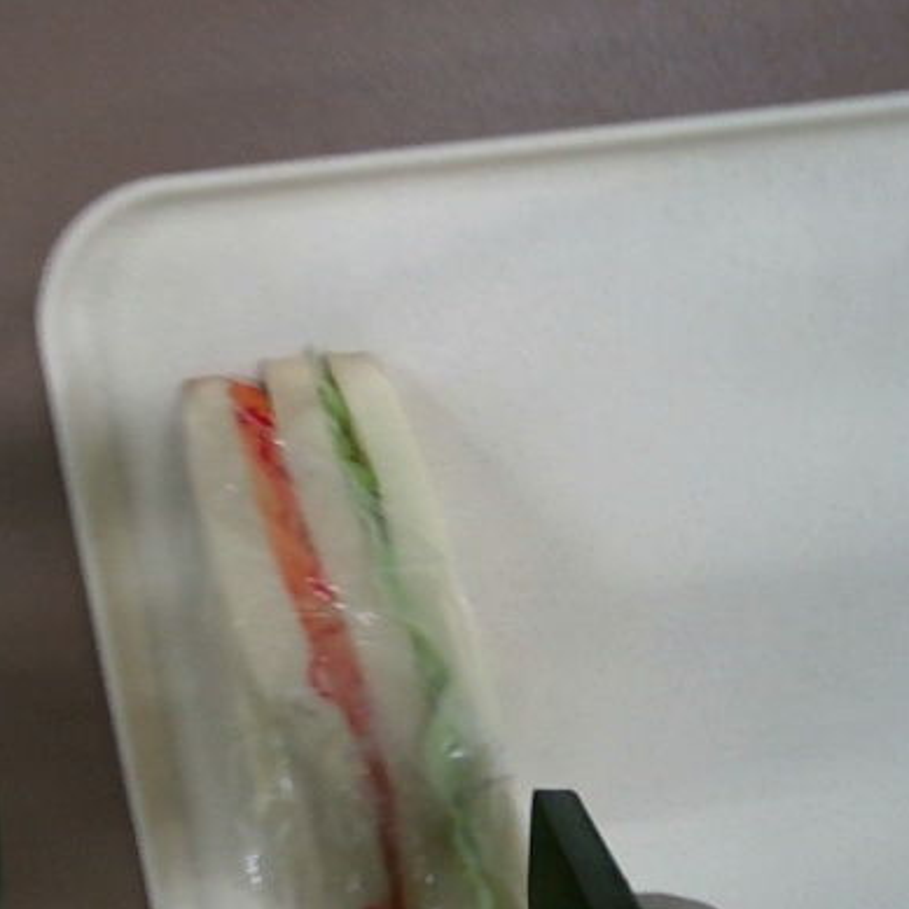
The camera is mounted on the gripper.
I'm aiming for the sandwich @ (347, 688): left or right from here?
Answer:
Right
